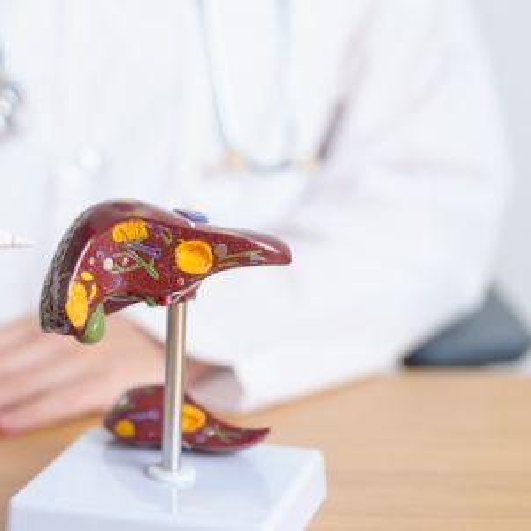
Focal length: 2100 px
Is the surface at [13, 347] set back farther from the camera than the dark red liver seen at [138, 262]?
Yes
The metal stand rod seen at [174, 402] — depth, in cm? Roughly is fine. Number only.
86
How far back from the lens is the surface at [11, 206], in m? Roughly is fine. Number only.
1.16
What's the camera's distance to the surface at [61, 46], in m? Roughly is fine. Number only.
1.14
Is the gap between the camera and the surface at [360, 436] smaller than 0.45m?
No
